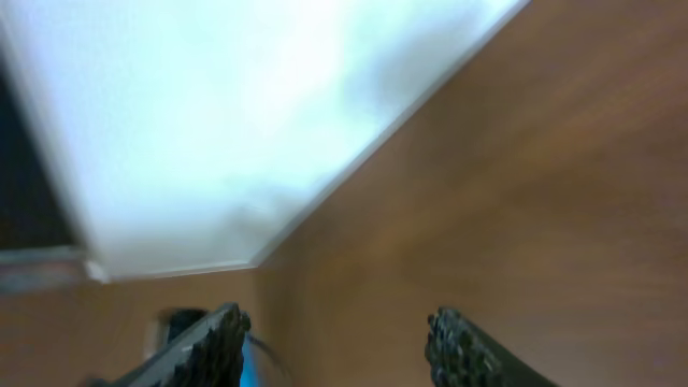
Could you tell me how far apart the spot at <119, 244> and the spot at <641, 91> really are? about 784 millimetres
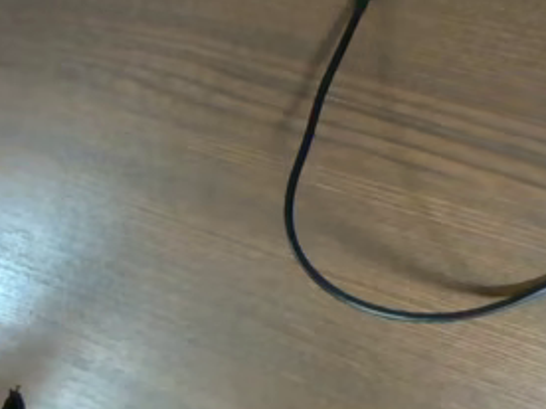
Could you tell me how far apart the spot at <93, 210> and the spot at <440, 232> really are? about 213 millimetres
